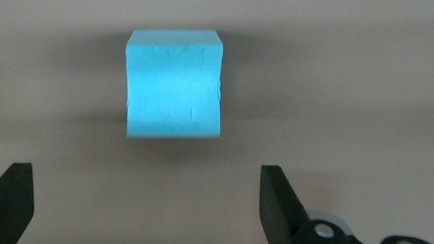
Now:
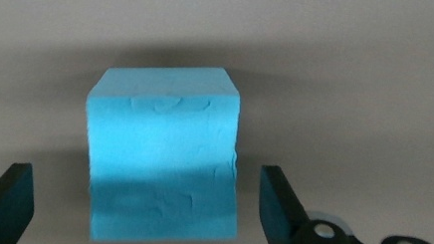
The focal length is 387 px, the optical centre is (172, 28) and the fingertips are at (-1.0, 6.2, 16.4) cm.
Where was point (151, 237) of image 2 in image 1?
[166, 134]
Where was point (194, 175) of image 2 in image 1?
[193, 96]
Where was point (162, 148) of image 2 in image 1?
[173, 78]
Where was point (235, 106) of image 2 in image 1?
[220, 51]
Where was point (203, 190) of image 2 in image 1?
[199, 105]
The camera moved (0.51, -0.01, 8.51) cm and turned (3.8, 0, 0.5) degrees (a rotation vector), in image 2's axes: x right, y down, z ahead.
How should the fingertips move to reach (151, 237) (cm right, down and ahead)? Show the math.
In image 1: (166, 134)
Lens distortion: small
With the camera's turn undone = (166, 134) rotated by (-3.8, 0, -0.5) degrees = (167, 162)
Shift in y = 162 − 237 = -75 px
Pixels from centre = 162 − 28 = 134 px
Depth = (focal length × move down − pixels from centre × move ahead) / shift = (387 × (-0.01) − 134 × 8.51) / (-75) = (-3.87 − 1140.34) / (-75) = -1144.21 / (-75) = 15.3 cm
Right of the camera = (x − centre x) × depth / focal length = (151 − 172) × 15.3 / 387 = -0.8 cm
Down from the camera = (y − centre y) × depth / focal length = (237 − 28) × 15.3 / 387 = 8.3 cm
Offset = (right, down, depth) − fingertips = (-0.8, 8.3, 15.3) − (-1.0, 6.2, 16.4) = (0.2, 2.1, -1.1) cm
Between the fingers? no
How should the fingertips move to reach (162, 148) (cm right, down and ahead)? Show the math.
In image 1: (173, 78)
Lens distortion: small
With the camera's turn undone = (173, 78) rotated by (-3.8, 0, -0.5) degrees = (174, 104)
Shift in y = 104 − 148 = -44 px
Pixels from centre = 104 − 28 = 76 px
Depth = (focal length × move down − pixels from centre × move ahead) / shift = (387 × (-0.01) − 76 × 8.51) / (-44) = (-3.87 − 646.76) / (-44) = -650.63 / (-44) = 14.8 cm
Right of the camera = (x − centre x) × depth / focal length = (162 − 172) × 14.8 / 387 = -0.4 cm
Down from the camera = (y − centre y) × depth / focal length = (148 − 28) × 14.8 / 387 = 4.6 cm
Offset = (right, down, depth) − fingertips = (-0.4, 4.6, 14.8) − (-1.0, 6.2, 16.4) = (0.6, -1.6, -1.6) cm
Between the fingers? maybe
